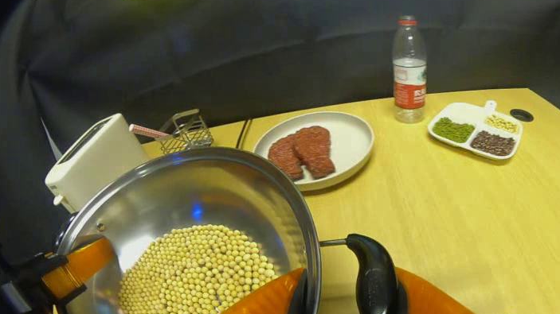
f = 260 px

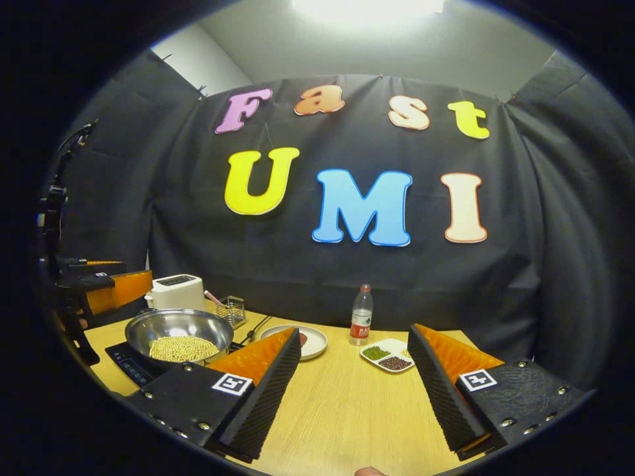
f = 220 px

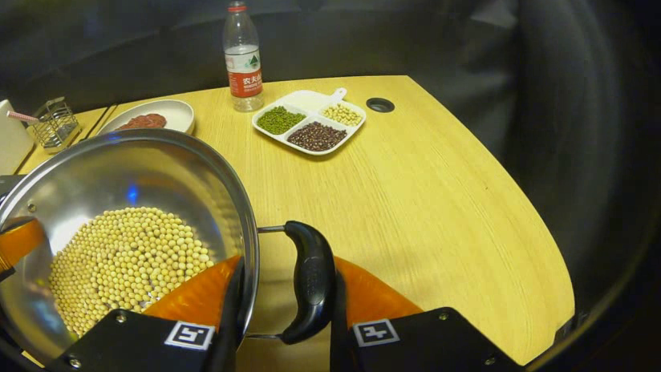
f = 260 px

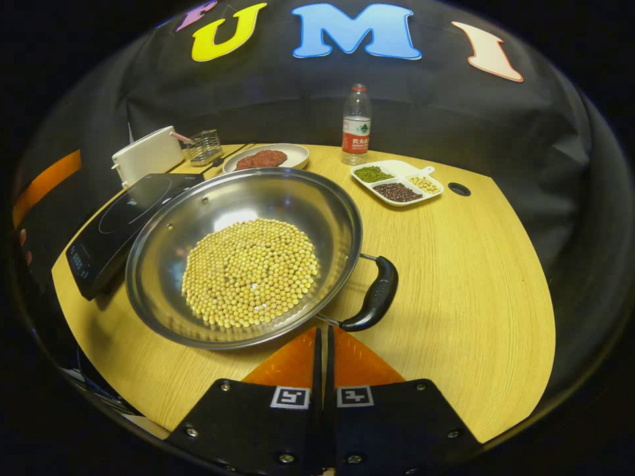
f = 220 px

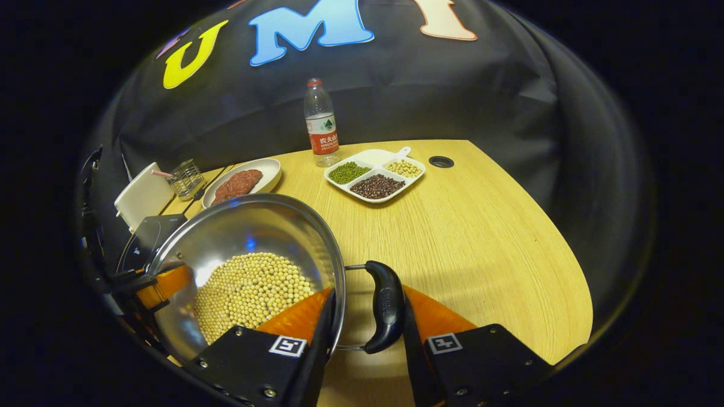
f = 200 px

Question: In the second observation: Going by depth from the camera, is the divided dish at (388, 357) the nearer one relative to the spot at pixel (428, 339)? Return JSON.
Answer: {"result": false}

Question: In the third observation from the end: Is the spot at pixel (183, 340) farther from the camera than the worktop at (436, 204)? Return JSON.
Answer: {"result": false}

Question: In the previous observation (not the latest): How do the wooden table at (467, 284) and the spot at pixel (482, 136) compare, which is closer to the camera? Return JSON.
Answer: {"result": "wooden table at (467, 284)"}

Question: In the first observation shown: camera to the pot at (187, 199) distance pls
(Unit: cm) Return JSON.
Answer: {"result_cm": 25.8}

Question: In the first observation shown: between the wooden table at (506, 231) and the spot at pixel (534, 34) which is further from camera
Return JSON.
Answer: {"result": "spot at pixel (534, 34)"}

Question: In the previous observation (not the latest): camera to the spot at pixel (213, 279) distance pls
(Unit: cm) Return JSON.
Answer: {"result_cm": 22.0}

